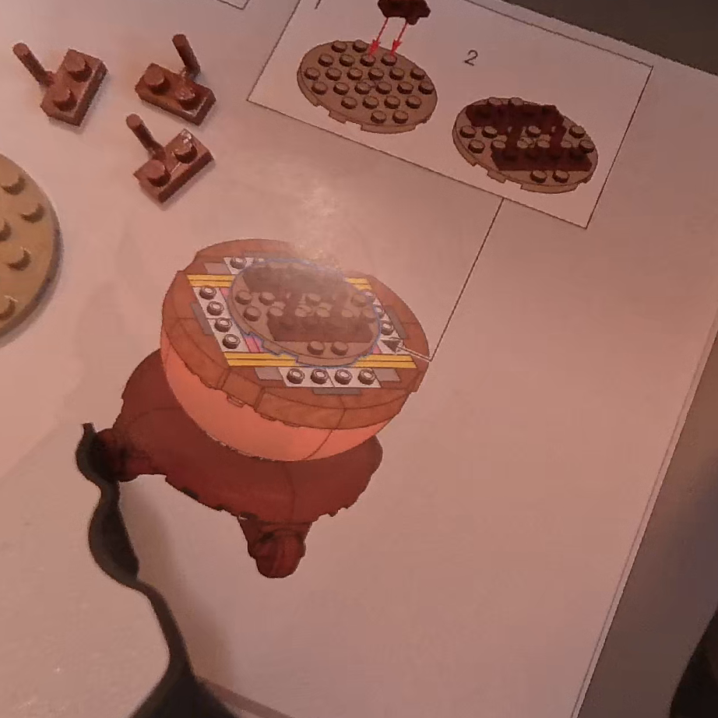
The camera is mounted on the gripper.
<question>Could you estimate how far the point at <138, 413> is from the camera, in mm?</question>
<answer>142 mm</answer>
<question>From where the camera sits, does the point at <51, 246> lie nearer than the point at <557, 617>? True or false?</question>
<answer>False</answer>
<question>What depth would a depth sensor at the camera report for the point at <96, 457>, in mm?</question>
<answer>117 mm</answer>
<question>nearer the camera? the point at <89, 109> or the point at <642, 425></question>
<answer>The point at <642, 425></answer>
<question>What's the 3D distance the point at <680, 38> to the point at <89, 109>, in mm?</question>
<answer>141 mm</answer>
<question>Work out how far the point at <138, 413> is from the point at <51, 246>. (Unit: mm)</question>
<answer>44 mm</answer>
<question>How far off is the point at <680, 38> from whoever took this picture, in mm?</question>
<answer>153 mm</answer>
